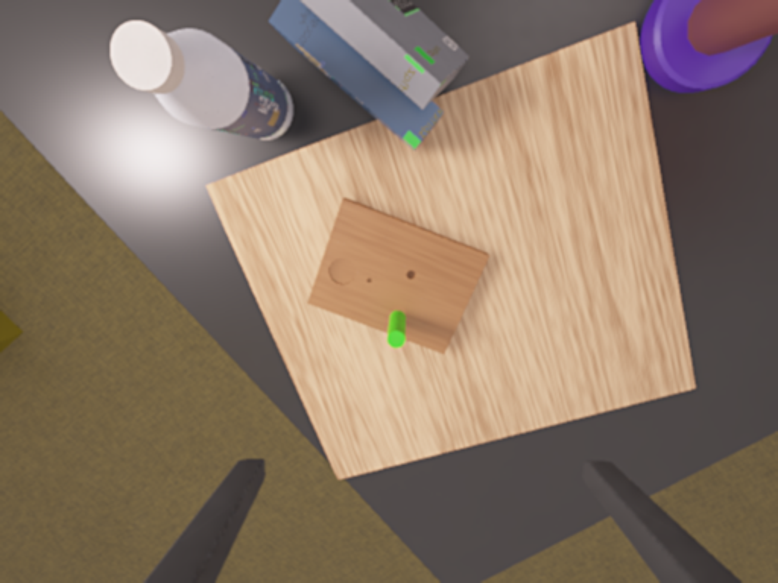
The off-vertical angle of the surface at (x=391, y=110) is 90 deg.
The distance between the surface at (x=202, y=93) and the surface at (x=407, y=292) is 23 cm.
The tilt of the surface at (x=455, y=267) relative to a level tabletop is 0 deg.
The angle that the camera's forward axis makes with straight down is 17 deg.
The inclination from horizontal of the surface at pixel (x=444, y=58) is 59 deg.
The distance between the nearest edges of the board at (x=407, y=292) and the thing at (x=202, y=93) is 8 cm.
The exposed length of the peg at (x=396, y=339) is 5 cm.
